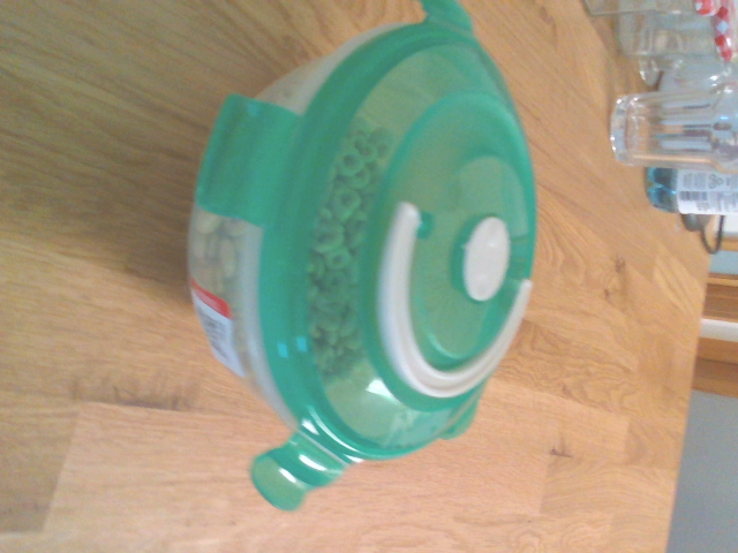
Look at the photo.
how far away is pixel column 534, row 474 from the camera in this shot
Options: 11 inches | 5 inches | 23 inches | 48 inches
Answer: 23 inches
Need depth of pixel column 155, row 385 from the camera.
Options: 6 inches | 3 inches | 11 inches
Answer: 11 inches
Depth reading at pixel column 631, row 293?
Options: 13 inches | 28 inches | 19 inches | 41 inches
Answer: 28 inches
Could you tell me how far apart pixel column 185, row 202 and pixel column 631, row 293 really are?
Options: 11 inches | 6 inches | 21 inches | 3 inches
Answer: 21 inches
Pixel column 194, row 460 vs pixel column 641, row 457: is the first one farther from the camera?
Options: Yes | No
Answer: No
Next: pixel column 185, row 202 or pixel column 610, row 165, which is closer to the camera?
Options: pixel column 610, row 165 | pixel column 185, row 202
Answer: pixel column 185, row 202
What distance is there between pixel column 641, row 457 and pixel column 155, row 385?
Options: 26 inches | 52 inches | 13 inches | 6 inches
Answer: 26 inches
What's the distance between pixel column 534, row 474 and pixel column 610, row 165?
Options: 11 inches | 5 inches | 8 inches
Answer: 11 inches
